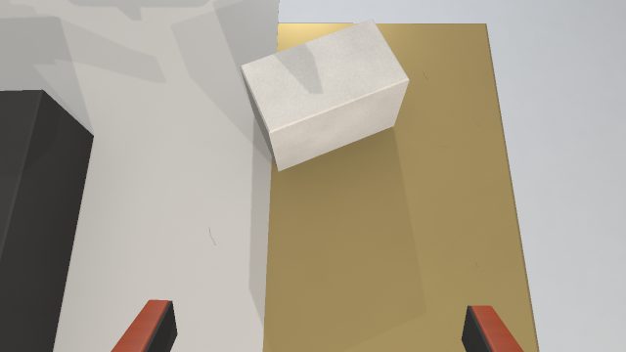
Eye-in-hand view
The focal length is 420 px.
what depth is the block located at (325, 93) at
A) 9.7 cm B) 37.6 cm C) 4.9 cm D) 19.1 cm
D
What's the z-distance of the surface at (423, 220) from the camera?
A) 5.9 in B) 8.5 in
B
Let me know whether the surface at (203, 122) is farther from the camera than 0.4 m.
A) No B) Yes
A
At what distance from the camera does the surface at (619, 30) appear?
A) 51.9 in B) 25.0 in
A
